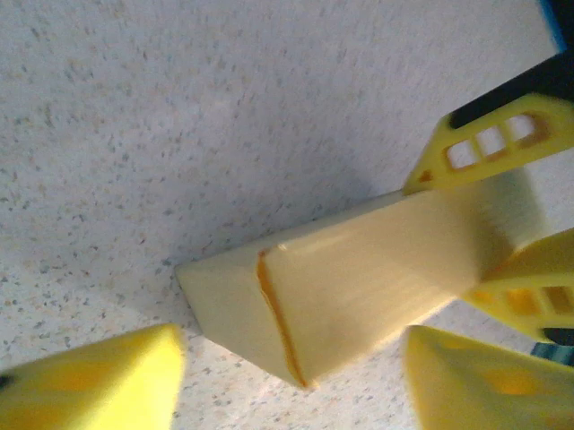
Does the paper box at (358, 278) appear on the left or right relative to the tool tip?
right
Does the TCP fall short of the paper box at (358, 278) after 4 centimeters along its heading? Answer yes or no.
no
